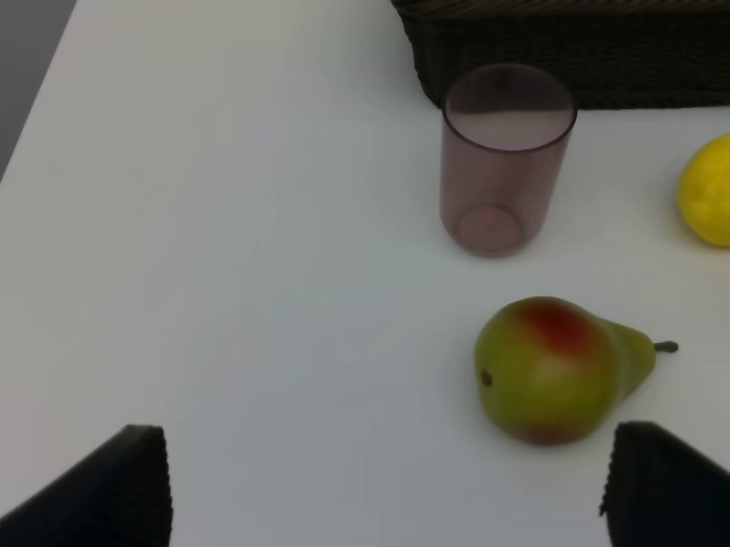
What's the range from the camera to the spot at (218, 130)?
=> 42.9 cm
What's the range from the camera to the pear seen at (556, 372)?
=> 27.5 cm
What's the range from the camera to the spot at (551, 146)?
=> 29.7 cm
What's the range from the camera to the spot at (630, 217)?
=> 38.4 cm
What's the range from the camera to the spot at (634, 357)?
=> 30.4 cm
